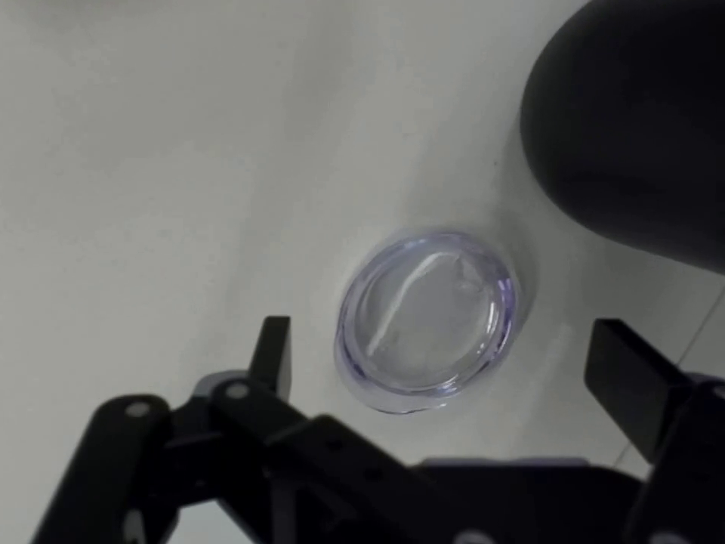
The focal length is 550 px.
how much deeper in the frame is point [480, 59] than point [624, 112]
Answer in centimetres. 5.5
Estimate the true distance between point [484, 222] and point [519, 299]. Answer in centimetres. 4.2
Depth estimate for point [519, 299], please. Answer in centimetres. 25.0
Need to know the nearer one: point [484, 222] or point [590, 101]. point [590, 101]
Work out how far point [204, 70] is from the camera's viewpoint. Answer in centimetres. 18.4
